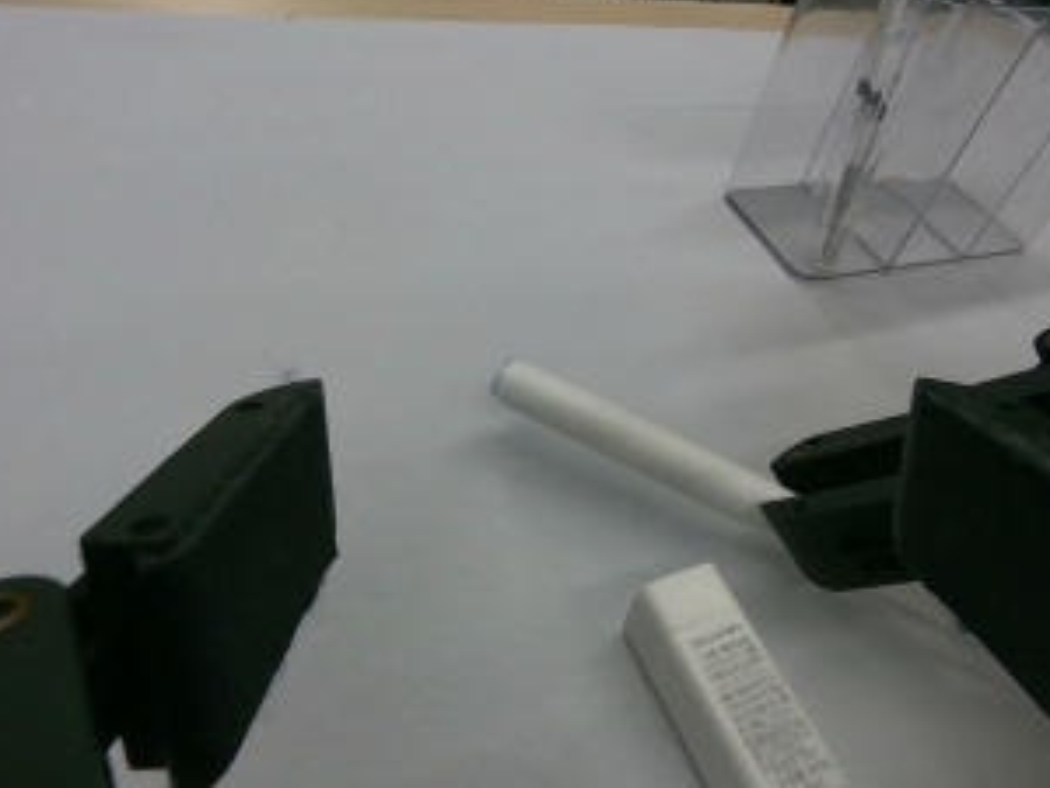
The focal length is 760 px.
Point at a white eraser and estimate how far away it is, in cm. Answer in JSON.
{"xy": [750, 737], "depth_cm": 13.8}
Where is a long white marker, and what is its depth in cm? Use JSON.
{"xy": [568, 411], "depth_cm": 18.9}
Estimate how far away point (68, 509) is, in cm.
16.5
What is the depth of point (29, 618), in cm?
5.9
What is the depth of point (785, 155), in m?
0.272
